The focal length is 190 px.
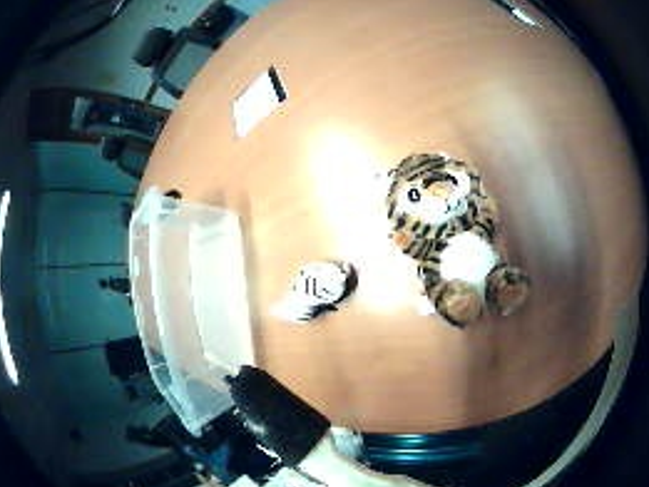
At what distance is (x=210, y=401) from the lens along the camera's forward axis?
22.2 cm

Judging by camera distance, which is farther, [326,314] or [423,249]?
[326,314]

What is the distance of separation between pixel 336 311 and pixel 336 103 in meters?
0.329

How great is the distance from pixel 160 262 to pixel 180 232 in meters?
0.064

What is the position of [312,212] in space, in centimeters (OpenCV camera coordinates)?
(-1.8, -4.8, 28.3)

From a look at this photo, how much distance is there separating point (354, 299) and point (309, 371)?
0.521 feet

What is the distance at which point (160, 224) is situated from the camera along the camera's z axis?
211mm

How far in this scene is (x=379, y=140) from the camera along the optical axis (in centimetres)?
23.5

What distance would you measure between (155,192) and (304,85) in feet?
1.074

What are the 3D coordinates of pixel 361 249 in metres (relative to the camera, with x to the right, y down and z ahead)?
(0.049, 0.008, 0.245)

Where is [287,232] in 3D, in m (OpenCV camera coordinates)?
(-0.061, -0.019, 0.305)

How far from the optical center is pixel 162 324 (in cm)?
18.5

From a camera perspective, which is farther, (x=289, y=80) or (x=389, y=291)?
(x=289, y=80)

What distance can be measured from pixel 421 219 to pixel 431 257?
3.7cm

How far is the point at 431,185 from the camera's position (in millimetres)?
145

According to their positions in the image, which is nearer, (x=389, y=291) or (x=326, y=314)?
(x=389, y=291)

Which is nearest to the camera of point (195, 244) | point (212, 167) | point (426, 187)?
point (426, 187)

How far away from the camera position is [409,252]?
17.0 cm

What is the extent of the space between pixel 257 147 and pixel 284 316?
33.0 cm

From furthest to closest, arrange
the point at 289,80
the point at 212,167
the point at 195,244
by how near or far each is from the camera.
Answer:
the point at 212,167 → the point at 289,80 → the point at 195,244

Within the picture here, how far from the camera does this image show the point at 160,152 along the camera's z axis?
783 mm

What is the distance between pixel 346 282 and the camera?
0.831 ft

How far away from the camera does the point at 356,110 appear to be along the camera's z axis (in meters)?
0.249
